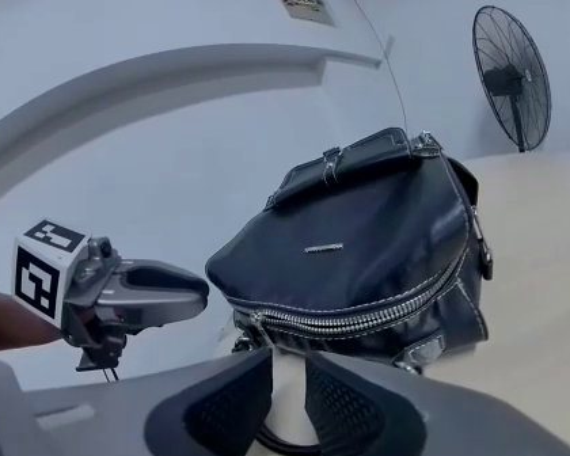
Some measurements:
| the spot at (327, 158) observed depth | 28.0 centimetres. |
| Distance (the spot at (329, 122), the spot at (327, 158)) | 104.9 centimetres. |
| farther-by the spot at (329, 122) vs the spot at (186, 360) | 46.8 centimetres. |
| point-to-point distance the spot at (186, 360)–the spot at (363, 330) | 88.0 centimetres. |
